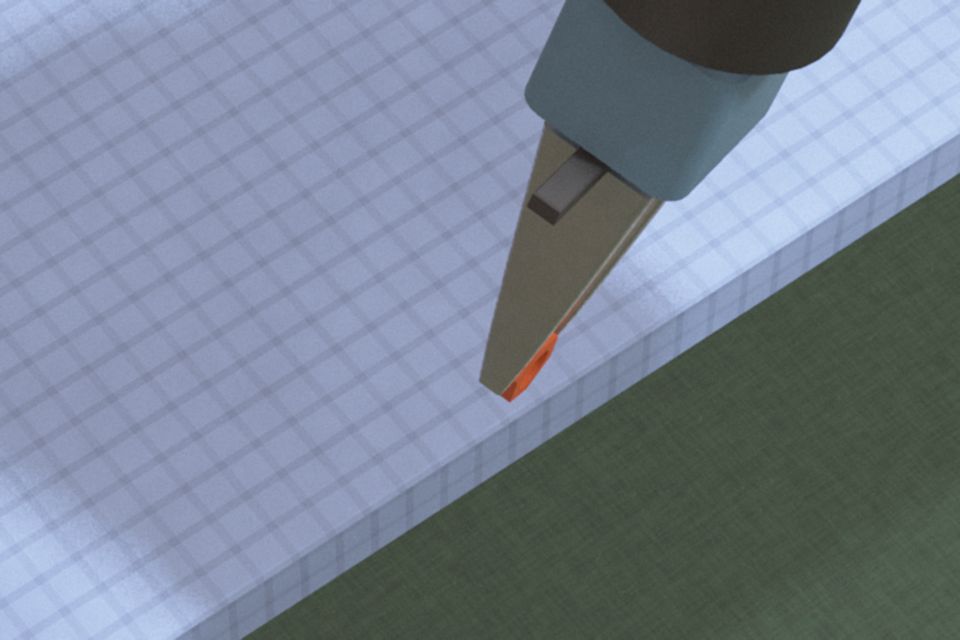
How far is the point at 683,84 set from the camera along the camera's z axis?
934mm

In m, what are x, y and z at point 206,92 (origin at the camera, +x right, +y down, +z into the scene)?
(-0.089, -0.074, 1.289)

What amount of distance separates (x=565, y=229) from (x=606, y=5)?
0.078 m

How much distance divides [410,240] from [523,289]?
0.249m

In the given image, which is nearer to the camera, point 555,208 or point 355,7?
point 555,208

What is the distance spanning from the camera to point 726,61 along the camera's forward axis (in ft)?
3.021

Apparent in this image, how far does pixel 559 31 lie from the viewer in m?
0.948

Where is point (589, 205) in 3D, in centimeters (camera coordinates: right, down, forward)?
(2.7, -2.8, 98.2)

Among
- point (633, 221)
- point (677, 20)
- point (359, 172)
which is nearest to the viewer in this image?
point (677, 20)

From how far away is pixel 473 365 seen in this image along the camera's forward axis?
1.234m

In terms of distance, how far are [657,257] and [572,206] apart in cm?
30.0

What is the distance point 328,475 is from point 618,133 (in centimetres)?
28.6

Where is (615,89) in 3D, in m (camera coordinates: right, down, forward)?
(0.032, -0.055, 0.946)

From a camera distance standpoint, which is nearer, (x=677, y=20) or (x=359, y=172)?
(x=677, y=20)

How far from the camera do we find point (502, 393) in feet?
3.459

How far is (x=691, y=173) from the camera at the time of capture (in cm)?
95.3

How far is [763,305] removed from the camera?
219.1 centimetres

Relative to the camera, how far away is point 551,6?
131.0cm

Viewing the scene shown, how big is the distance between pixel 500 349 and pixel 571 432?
1116 mm

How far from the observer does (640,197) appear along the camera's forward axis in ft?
3.183

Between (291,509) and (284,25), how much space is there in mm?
184

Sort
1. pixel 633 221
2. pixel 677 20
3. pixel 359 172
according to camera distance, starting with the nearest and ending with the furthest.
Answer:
pixel 677 20 < pixel 633 221 < pixel 359 172

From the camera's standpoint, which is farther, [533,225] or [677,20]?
[533,225]
